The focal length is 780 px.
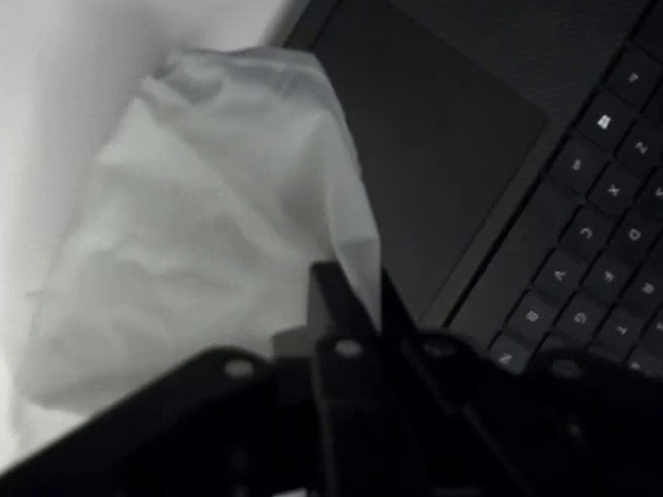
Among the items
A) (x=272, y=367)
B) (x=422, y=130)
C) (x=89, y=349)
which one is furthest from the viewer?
(x=422, y=130)

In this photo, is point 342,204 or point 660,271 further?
point 660,271

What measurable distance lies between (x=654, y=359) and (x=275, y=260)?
0.762ft

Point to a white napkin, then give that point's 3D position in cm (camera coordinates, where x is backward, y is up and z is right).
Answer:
[198, 205], at (-16.5, 0.9, -2.8)

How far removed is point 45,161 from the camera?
0.256m

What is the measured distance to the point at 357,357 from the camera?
0.127 meters

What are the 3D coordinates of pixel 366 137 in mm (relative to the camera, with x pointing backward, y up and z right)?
(-286, 40, 12)

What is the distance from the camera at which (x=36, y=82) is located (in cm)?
24.9

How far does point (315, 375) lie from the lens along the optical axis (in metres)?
0.122

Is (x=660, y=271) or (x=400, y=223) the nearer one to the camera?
(x=400, y=223)

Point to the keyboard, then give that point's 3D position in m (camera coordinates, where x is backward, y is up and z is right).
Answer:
(646, 193), at (-0.326, 0.022, 0.119)

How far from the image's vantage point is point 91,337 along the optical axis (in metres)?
0.164

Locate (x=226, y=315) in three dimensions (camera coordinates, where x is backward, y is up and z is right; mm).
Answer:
(-166, -14, -22)

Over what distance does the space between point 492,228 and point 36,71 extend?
17.6 cm

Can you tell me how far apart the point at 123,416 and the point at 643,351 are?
0.928 ft

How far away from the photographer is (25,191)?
0.841 ft

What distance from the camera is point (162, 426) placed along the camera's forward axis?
0.341 ft

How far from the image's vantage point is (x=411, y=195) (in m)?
0.297
